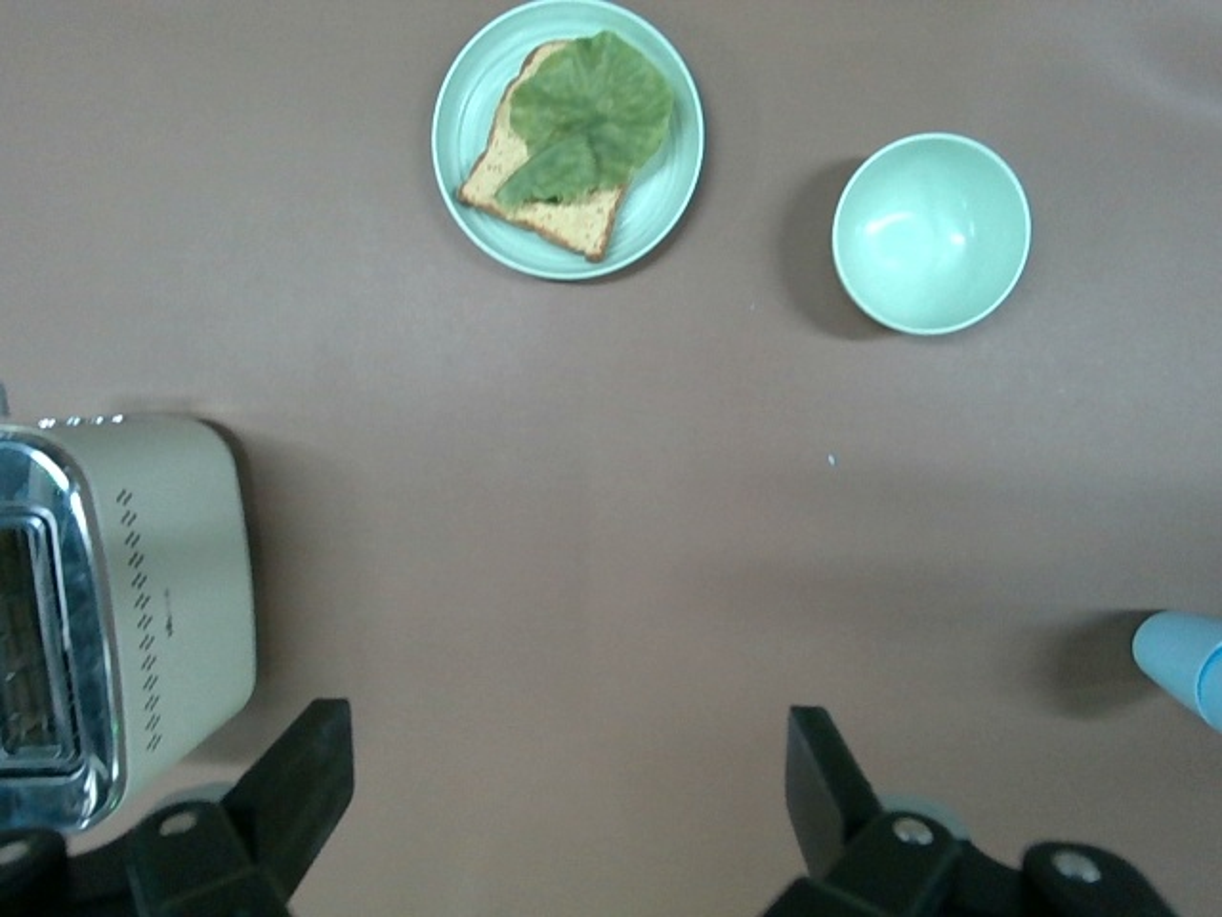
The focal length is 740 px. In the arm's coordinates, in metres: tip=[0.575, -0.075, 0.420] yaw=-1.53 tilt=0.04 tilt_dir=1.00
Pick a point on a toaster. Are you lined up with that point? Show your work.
Toaster: pixel (126, 612)
Going straight down, the gripper lands at: (623, 510)
Offset right in the image ≈ -0.301 m
Offset up in the image ≈ -0.039 m
Image right, in the arm's axes = (cos(yaw), sin(yaw)) = (cos(-1.53), sin(-1.53)) = (0.041, -0.999)
Image up, in the arm's axes = (-sin(yaw), cos(yaw)) = (0.999, 0.041)
Move = offset right × image right + offset up × image up = -0.301 × (0.041, -0.999) + (-0.039) × (0.999, 0.041) = (-0.051, 0.299) m
Goal = tip + move = (0.575, -0.075) + (-0.051, 0.299) = (0.524, 0.224) m
Length of the move = √((-0.051)² + 0.299²) = 0.303 m
Lined up (within 0.02 m)? 0.303 ≥ 0.02, so no
